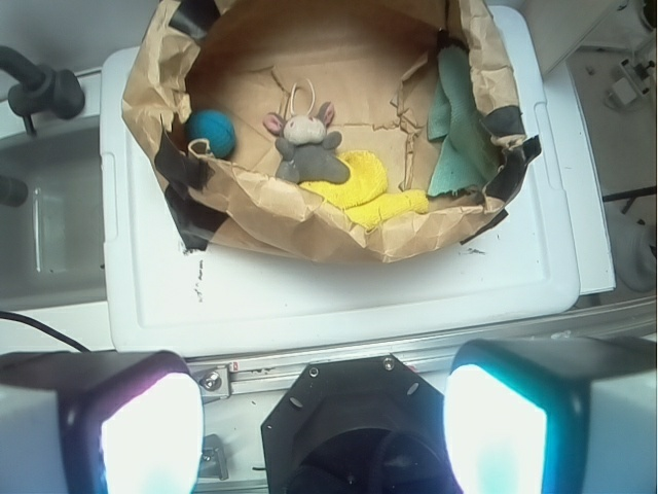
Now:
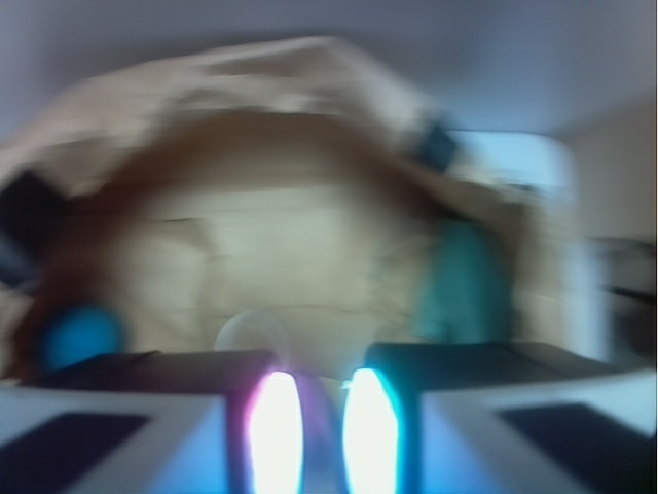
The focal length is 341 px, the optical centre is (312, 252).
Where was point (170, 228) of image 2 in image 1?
[256, 77]
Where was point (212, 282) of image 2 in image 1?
[283, 108]
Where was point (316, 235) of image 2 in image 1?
[348, 77]
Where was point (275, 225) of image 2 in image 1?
[322, 73]
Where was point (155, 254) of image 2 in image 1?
[248, 92]
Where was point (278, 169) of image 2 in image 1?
[322, 36]
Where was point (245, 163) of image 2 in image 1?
[302, 32]
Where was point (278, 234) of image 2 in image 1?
[324, 78]
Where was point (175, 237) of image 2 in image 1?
[259, 82]
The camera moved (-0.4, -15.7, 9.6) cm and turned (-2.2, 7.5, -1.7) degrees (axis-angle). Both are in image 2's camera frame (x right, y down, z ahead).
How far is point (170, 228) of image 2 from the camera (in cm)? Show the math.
In image 1: (256, 77)
Lens distortion: small
Without the rotation = (256, 77) rotated by (2.2, -7.5, 1.7) degrees = (213, 52)
Disparity in y = 52 − 228 = -176 px
Pixels from centre = 52 − 252 = -200 px
Depth = (focal length × move down − pixels from centre × move ahead) / disparity = (341 × (-15.7) − (-200) × 9.6) / (-176) = (-5353.7 − (-1920)) / (-176) = -3433.7 / (-176) = 19.5 cm
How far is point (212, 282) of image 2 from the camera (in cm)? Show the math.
In image 1: (283, 108)
Lens distortion: small
Without the rotation = (283, 108) rotated by (2.2, -7.5, 1.7) degrees = (241, 88)
Disparity in y = 88 − 282 = -194 px
Pixels from centre = 88 − 252 = -164 px
Depth = (focal length × move down − pixels from centre × move ahead) / disparity = (341 × (-15.7) − (-164) × 9.6) / (-194) = (-5353.7 − (-1574.4)) / (-194) = -3779.3 / (-194) = 19.5 cm
